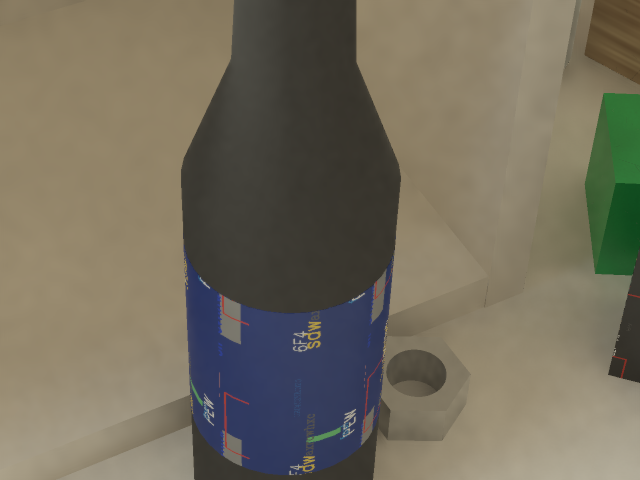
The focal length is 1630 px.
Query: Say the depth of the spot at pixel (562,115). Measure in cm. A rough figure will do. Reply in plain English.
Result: The spot at pixel (562,115) is at a depth of 67cm.
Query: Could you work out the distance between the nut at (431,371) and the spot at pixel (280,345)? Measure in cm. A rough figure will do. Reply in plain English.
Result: The straight-line distance between the nut at (431,371) and the spot at pixel (280,345) is 13cm.
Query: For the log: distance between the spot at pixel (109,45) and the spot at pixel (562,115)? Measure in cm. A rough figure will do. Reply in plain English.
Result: Taking depth into account, the spot at pixel (109,45) and the spot at pixel (562,115) are 19cm apart.
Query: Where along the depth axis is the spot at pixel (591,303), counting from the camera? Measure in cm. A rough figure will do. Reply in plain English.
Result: From where the picture was taken, the spot at pixel (591,303) is about 60cm away.
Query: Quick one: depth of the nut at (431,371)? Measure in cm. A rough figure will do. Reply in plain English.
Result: Judging by eye, the nut at (431,371) is 57cm from the camera.
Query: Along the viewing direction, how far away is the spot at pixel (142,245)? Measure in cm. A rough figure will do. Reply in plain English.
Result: The spot at pixel (142,245) is at a depth of 59cm.
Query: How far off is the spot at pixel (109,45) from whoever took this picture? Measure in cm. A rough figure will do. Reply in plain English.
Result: The camera is separated from the spot at pixel (109,45) by 67cm.
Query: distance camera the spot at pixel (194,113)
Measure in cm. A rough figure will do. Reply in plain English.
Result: The image puts the spot at pixel (194,113) at a depth of 64cm.
